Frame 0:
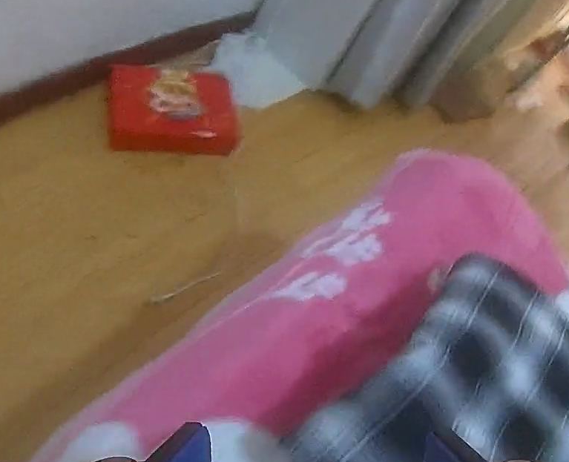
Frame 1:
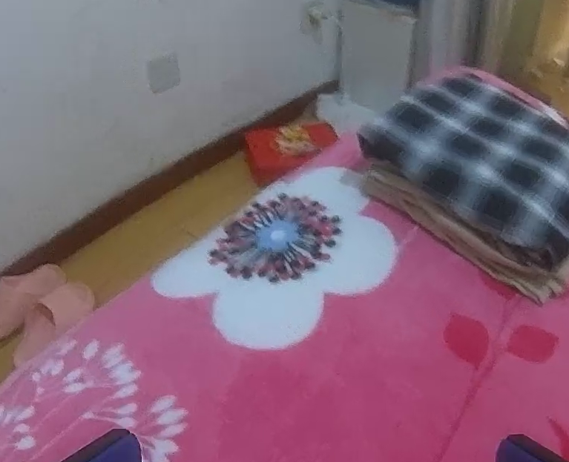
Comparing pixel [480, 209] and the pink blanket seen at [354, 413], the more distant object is pixel [480, 209].
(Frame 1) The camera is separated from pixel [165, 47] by 118.6 centimeters.
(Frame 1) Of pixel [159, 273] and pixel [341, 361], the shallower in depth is pixel [341, 361].
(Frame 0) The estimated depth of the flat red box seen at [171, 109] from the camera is 99.6 centimeters.
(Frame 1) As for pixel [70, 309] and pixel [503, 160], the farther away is pixel [70, 309].
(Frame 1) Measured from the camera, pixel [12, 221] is 108.5 centimeters away.
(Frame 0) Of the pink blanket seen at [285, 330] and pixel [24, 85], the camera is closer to the pink blanket seen at [285, 330].
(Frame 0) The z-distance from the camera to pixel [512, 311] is 31.5 centimeters.
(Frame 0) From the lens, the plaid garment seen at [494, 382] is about 28.0 centimeters away.
